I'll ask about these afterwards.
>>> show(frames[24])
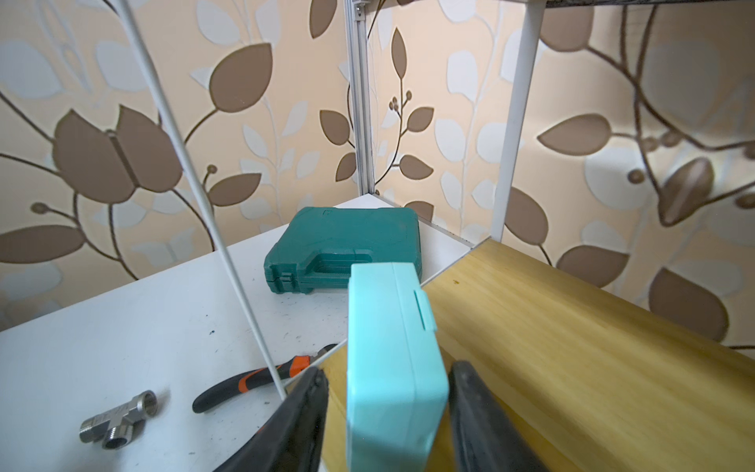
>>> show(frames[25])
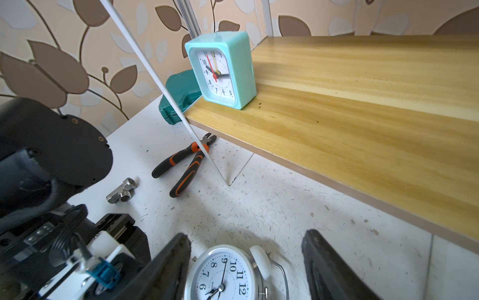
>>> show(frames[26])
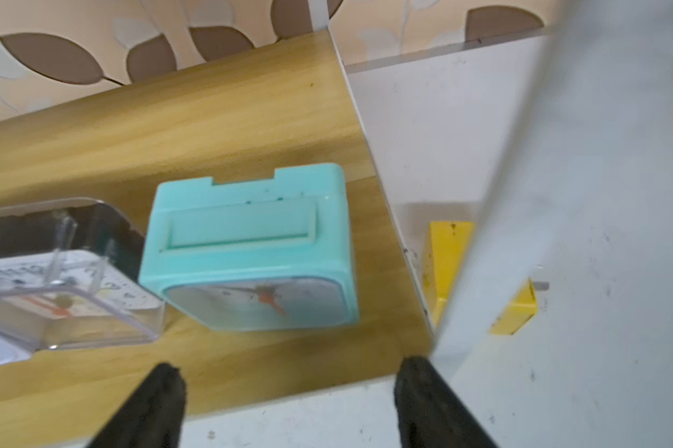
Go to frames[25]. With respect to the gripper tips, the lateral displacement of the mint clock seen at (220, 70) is 1 inch to the left.
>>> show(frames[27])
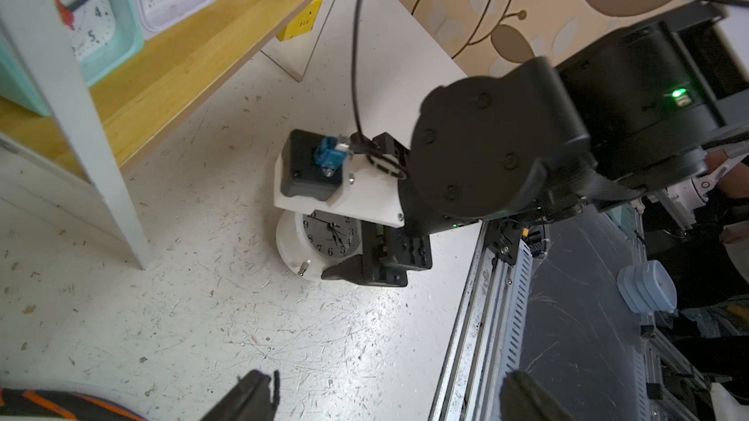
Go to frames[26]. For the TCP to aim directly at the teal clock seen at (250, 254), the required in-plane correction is 0 inches to the left and 1 inch up.
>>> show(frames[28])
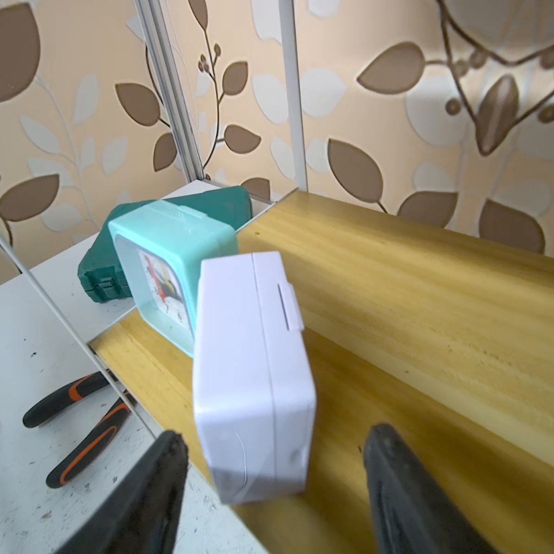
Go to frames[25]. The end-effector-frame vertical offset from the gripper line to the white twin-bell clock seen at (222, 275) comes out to 5 inches down.
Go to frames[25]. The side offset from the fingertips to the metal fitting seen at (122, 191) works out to 10 inches to the left.
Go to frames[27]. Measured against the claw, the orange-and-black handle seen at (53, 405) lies left.
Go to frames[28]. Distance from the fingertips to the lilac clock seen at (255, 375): 1 inch.
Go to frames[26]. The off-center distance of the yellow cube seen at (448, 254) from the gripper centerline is 4 inches to the right.
